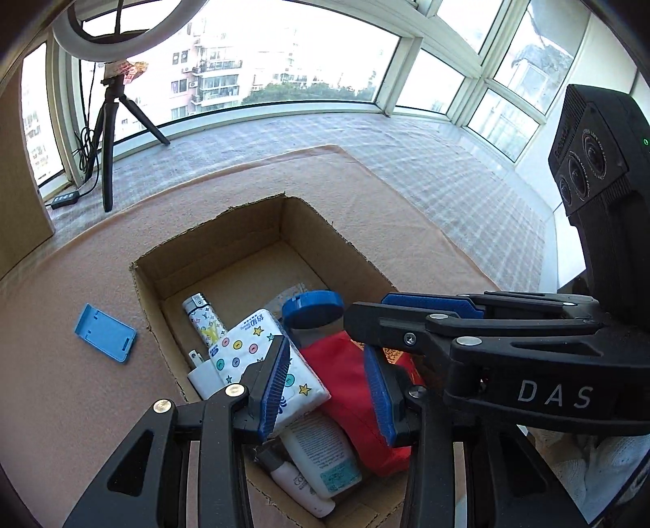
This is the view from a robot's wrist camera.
Out of the spot at pixel 268,130 and the spot at pixel 330,257, the one further from the camera is the spot at pixel 268,130.
Out of the spot at pixel 417,133 and the spot at pixel 416,283, the one further from the camera is the spot at pixel 417,133.
Out of the spot at pixel 136,318 and the spot at pixel 486,247, the one further from the camera is the spot at pixel 486,247.
The z-distance from the camera to the spot at pixel 519,179 is 0.914 m.
